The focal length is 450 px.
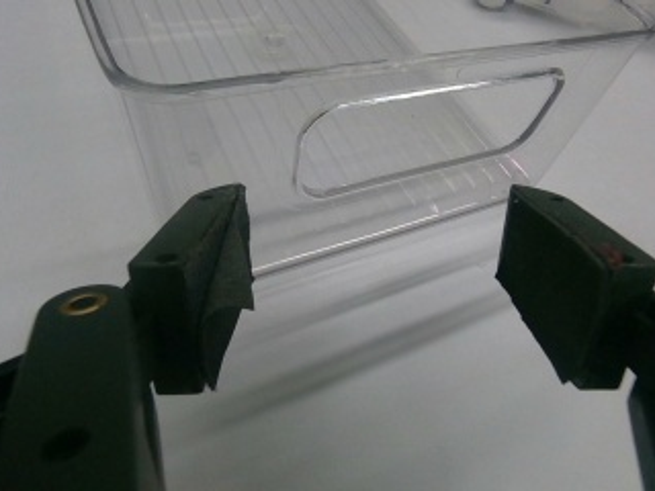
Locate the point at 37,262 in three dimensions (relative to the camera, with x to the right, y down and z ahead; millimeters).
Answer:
(-92, 6, 147)

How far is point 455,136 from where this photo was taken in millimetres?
210

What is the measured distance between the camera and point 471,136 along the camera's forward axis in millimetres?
212

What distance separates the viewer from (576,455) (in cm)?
13.7

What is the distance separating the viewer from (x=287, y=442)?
0.419 feet

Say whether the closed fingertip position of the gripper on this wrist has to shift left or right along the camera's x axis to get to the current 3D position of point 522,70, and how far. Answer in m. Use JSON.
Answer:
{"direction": "right", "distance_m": 0.044}

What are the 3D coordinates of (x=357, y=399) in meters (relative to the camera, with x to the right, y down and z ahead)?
(0.009, 0.048, 0.137)

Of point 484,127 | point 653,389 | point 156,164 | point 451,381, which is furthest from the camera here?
point 484,127

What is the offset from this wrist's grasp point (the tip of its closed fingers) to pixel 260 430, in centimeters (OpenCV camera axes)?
(-3.0, 5.8, 2.1)

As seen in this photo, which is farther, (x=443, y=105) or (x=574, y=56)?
(x=443, y=105)

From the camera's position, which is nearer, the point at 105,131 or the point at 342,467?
the point at 342,467

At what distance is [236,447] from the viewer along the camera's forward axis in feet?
0.411

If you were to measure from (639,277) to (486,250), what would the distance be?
106 mm

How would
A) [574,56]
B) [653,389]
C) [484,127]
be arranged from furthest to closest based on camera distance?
[484,127]
[574,56]
[653,389]

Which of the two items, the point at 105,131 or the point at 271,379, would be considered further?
the point at 105,131

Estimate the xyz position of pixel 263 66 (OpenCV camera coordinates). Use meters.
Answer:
(-0.031, -0.088, 0.219)

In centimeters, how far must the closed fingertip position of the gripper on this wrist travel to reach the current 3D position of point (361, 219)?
6.7

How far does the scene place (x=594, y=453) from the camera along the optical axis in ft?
0.451

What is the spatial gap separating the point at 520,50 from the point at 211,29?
0.170 meters

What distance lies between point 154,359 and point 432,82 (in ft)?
0.298

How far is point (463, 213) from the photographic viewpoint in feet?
0.602

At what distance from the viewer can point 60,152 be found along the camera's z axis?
0.173 metres

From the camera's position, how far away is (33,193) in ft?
0.530

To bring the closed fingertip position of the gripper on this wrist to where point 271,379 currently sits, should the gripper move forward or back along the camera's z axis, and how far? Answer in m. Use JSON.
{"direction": "forward", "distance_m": 0.030}

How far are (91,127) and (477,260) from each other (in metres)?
0.163

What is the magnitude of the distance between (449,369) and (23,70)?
21.1cm
